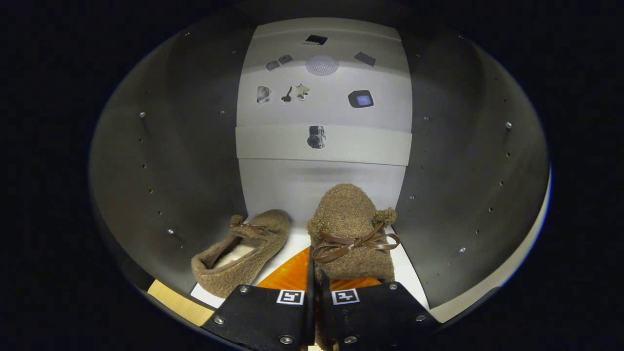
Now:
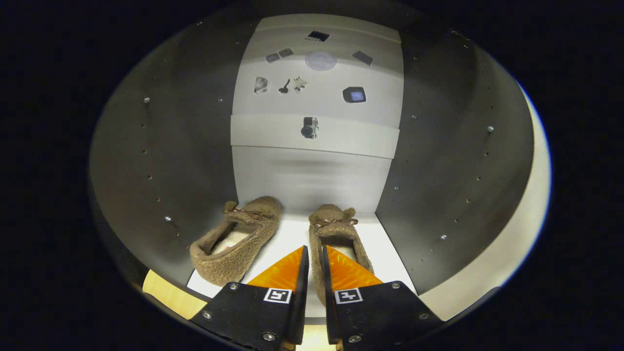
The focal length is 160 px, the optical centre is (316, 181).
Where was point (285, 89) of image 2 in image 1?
[288, 98]
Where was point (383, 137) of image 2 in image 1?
[395, 143]
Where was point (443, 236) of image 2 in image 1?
[463, 249]
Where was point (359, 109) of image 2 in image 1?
[367, 114]
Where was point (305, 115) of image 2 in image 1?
[310, 124]
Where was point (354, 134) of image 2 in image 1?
[364, 142]
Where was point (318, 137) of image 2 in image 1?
[326, 147]
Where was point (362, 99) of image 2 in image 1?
[370, 103]
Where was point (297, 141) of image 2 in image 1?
[304, 151]
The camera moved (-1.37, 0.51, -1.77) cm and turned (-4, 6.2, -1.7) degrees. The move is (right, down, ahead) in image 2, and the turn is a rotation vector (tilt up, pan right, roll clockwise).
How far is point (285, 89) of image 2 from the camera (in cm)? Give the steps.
Same point in image 1: (288, 98)
Lens distortion: too large to triangulate
Depth by eye ≈ 25.6 cm
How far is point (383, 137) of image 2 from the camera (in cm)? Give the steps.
Same point in image 1: (395, 143)
Lens distortion: too large to triangulate
Depth by eye ≈ 29.6 cm
